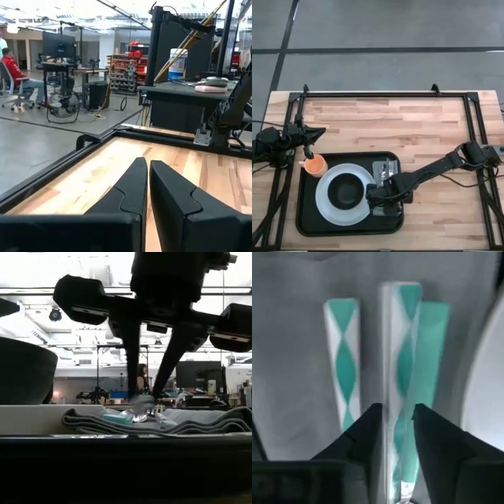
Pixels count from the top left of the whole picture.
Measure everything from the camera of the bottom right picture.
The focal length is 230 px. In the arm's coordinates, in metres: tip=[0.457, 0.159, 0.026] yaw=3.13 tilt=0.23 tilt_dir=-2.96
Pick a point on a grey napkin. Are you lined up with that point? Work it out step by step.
Grey napkin: pixel (270, 335)
Where the gripper would land: (403, 415)
Offset right in the picture: about -0.057 m
Offset up in the picture: about 0.037 m
Picture right, in the arm's axes = (cos(yaw), sin(yaw)) = (cos(3.13), sin(3.13)) = (-1.000, 0.012)
Picture up, in the arm's axes = (-sin(yaw), cos(yaw)) = (-0.012, -1.000)
Move = offset right * picture right + offset up * picture up = -0.057 * (-1.000, 0.012) + 0.037 * (-0.012, -1.000) = (0.057, -0.038) m
Goal = tip + move = (0.457, 0.159) + (0.057, -0.038) = (0.514, 0.121) m
Length of the move = sqrt(0.057^2 + (-0.038)^2) = 0.069 m
Lined up (within 0.02 m)? 0.069 >= 0.02, so no
